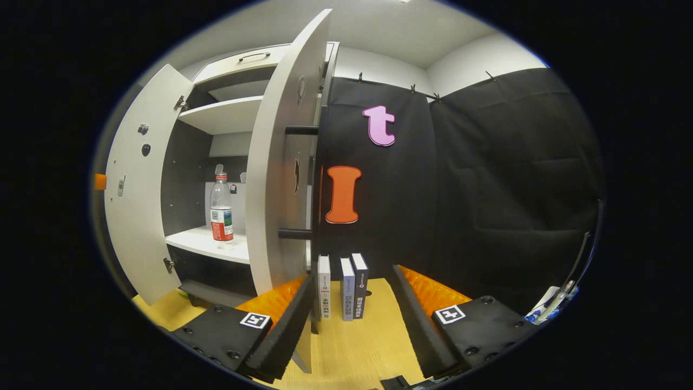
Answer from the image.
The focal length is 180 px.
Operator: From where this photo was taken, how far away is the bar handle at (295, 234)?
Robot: Approx. 131 millimetres.
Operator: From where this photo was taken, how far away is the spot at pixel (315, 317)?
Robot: Approx. 387 millimetres.
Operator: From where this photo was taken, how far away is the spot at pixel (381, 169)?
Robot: Approx. 848 millimetres.
